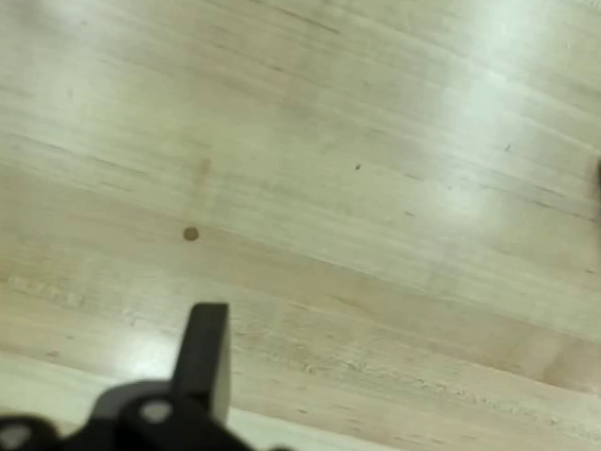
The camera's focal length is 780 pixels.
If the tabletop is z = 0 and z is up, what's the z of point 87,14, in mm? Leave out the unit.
0
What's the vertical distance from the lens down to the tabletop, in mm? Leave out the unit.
296
